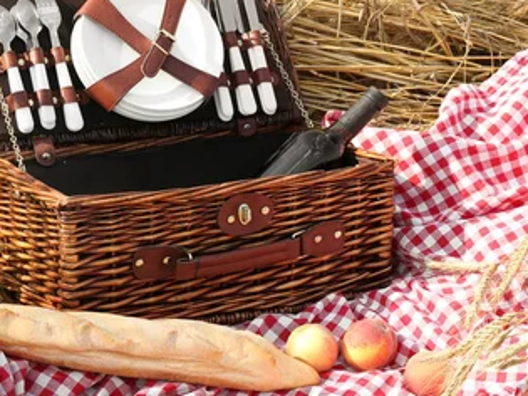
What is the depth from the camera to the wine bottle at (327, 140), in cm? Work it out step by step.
Edge pixels: (260, 176), (387, 99)
Real span across the line of sight ≈ 33.3 cm
Span in the image = √((387 - 260)² + (176 - 99)²) = 149 px
Focal length ≈ 1330 px
Distance from the camera = focal length · real span / span in the image = 1330 · 33.3 / 149 = 297.2 cm
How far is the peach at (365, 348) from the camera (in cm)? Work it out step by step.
Edge pixels: (341, 344), (397, 344)
Real span across the line of sight ≈ 11.5 cm
Span in the image = 397 - 341 = 56 px
Distance from the camera = focal length · real span / span in the image = 1330 · 11.5 / 56 = 273.1 cm
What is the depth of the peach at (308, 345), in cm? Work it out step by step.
Edge pixels: (290, 333), (337, 361)
Real span across the line of sight ≈ 10.9 cm
Span in the image = √((337 - 290)² + (361 - 333)²) = 55 px
Distance from the camera = focal length · real span / span in the image = 1330 · 10.9 / 55 = 263.6 cm
